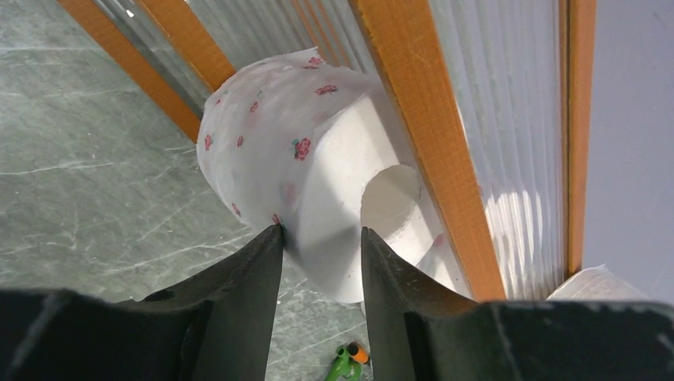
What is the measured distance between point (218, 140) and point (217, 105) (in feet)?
0.078

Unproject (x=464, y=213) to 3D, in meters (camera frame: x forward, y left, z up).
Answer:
(0.160, -0.060, -0.010)

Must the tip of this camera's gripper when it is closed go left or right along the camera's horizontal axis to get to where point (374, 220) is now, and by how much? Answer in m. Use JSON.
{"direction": "right", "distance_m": 0.026}

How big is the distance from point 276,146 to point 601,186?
50.3cm

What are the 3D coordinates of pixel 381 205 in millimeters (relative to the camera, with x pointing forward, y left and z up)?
(175, -23, -7)

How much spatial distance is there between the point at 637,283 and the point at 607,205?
0.134 m

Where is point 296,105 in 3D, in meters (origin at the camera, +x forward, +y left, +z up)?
(0.150, 0.017, 0.038)

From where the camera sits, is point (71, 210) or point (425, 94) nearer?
point (425, 94)

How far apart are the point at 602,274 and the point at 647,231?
0.253 m

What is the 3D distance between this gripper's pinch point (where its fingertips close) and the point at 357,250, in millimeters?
19

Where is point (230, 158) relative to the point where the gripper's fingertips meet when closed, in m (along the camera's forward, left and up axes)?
(0.024, 0.047, 0.035)

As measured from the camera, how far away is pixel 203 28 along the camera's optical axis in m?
0.192

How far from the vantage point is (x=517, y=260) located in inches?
9.54

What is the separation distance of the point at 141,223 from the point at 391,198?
322mm

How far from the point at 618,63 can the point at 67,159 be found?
574 mm

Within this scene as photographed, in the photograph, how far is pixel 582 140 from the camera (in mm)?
189

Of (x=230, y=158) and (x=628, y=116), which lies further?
(x=628, y=116)

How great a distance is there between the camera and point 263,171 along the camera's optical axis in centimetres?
15.0

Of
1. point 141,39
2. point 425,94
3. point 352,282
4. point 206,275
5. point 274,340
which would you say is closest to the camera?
point 206,275

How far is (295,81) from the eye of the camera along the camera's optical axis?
16.6 cm

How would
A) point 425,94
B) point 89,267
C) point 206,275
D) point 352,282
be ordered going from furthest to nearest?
point 89,267 > point 352,282 > point 425,94 > point 206,275

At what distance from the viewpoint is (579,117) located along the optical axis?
0.576 feet

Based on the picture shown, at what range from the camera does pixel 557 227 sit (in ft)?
0.786

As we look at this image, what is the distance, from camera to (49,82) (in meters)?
0.291

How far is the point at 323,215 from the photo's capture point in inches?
5.42

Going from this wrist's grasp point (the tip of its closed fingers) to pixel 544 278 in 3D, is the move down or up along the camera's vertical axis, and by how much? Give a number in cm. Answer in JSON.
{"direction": "down", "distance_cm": 5.1}

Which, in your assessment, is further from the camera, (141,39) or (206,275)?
(141,39)
